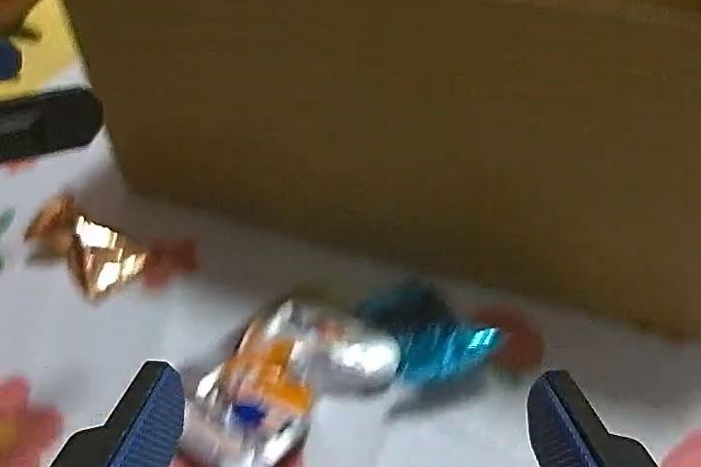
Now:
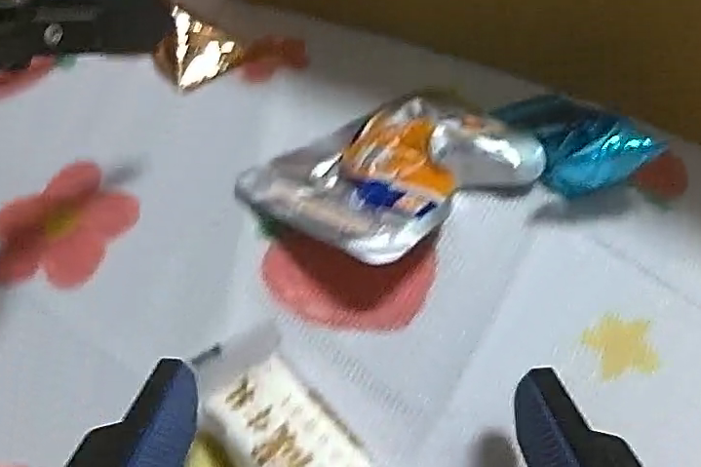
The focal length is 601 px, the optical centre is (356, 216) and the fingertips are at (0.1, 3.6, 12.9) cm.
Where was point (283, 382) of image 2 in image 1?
out of view
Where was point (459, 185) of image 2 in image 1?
[320, 395]
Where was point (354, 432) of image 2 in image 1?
out of view
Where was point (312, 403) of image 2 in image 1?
out of view
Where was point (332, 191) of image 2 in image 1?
[213, 409]
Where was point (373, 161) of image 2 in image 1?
[243, 382]
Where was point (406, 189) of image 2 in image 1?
[270, 407]
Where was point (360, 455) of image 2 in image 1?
out of view
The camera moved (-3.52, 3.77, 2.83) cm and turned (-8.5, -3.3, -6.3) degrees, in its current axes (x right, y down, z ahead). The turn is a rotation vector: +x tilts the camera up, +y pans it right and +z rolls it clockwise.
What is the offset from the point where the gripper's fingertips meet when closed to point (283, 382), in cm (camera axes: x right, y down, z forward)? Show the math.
Same point in image 1: out of view, so can't triangulate
Depth by eye ≈ 12.5 cm
Right of the camera ≈ -1.6 cm
Down from the camera ≈ 3.6 cm
From the fingertips = (right, down, depth) − fingertips = (-1.6, 3.6, 12.5) − (0.1, 3.6, 12.9) = (-1.7, 0.0, -0.4) cm
Between the fingers? yes
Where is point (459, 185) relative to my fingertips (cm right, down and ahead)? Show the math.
Same point in image 1: (320, 395)
Lens distortion: small
Corrected for the turn = (320, 395) rotated by (8.5, 3.3, 6.3) degrees = (341, 298)
Shift in x = 341 − 459 = -118 px
Pixels from centre = 341 − 356 = -15 px
Depth = (focal length × move right − pixels from centre × move ahead) ÷ shift = (601 × (-3.52) − (-15) × 2.83) ÷ (-118) = (-2115.52 − (-42.45)) ÷ (-118) = -2073.07 ÷ (-118) = 17.6 cm
Right of the camera = (x − centre x) × depth ÷ focal length = (459 − 356) × 17.6 ÷ 601 = 3.0 cm
Down from the camera = (y − centre y) × depth ÷ focal length = (185 − 216) × 17.6 ÷ 601 = -0.9 cm
From the fingertips = (right, down, depth) − fingertips = (3.0, -0.9, 17.6) − (0.1, 3.6, 12.9) = (2.9, -4.5, 4.7) cm
Between the fingers? no
